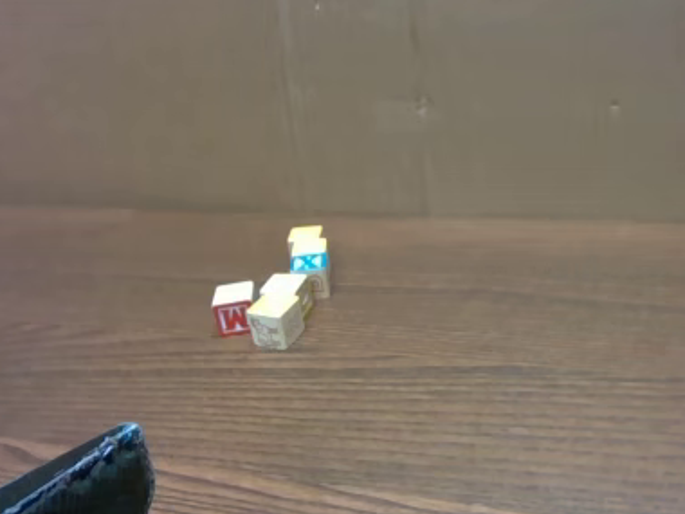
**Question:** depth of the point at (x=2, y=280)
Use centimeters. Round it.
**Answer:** 64cm.

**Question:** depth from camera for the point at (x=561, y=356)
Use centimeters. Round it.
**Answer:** 40cm.

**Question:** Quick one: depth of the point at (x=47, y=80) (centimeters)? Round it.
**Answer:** 77cm.

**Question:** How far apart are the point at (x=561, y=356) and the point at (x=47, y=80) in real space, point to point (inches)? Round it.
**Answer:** 27in.

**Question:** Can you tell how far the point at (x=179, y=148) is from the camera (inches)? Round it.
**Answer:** 29in.

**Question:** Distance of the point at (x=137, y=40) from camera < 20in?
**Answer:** No.

